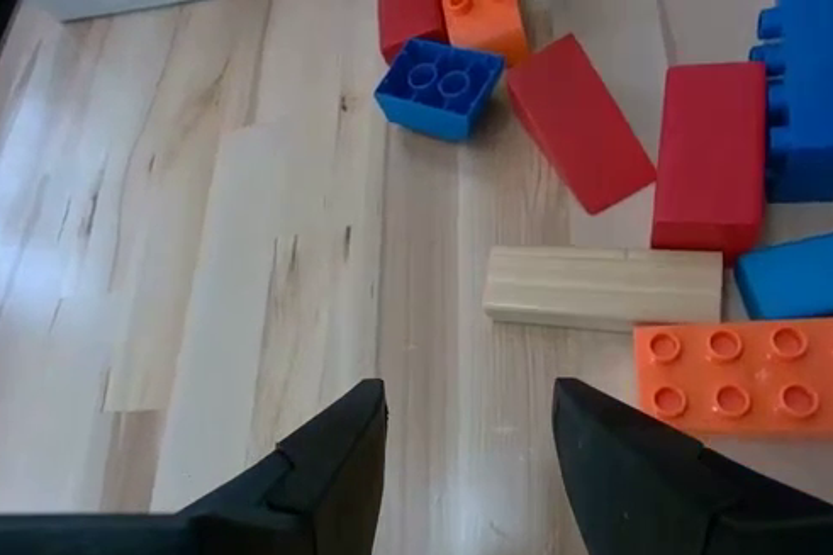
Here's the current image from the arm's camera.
Say right or left: where are the gripper jaws relative to the orange brick at (767,374) in the photo?
Answer:
left
Is the orange brick at (767,374) on the right-hand or left-hand side of the tan bar in this picture?
Answer:
right
Down or up in the picture: which way must the tan bar go to end up at the orange brick at (767,374)?
Answer:
down
In the direction the gripper is pointing, would moving 6 cm leave the fingertips short of the orange brick at (767,374)? Yes or no?
Answer:
no
